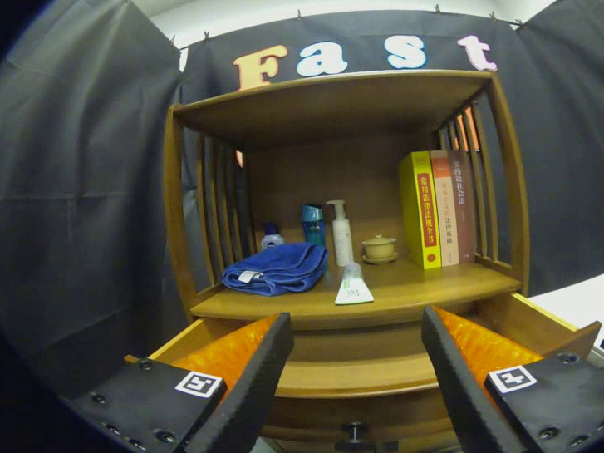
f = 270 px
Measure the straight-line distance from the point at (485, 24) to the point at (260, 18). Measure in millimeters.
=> 1331 mm
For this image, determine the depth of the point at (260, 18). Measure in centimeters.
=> 109.6 cm
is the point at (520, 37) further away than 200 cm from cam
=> no
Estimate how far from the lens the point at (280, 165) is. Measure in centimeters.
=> 76.6 cm
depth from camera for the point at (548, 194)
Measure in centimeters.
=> 85.6 cm
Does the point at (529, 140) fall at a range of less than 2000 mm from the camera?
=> yes
